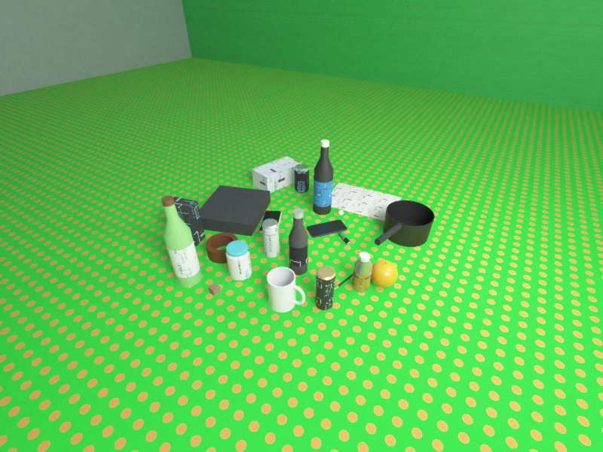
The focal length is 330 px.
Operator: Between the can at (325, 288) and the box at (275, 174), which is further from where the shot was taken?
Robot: box
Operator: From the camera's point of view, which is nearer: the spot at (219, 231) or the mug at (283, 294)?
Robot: mug at (283, 294)
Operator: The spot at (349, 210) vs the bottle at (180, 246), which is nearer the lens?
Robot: bottle at (180, 246)
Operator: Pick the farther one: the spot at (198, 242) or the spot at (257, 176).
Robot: spot at (257, 176)
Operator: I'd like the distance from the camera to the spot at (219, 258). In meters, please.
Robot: 1.094
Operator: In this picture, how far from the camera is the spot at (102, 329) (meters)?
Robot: 0.897
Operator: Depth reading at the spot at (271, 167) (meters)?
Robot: 1.500
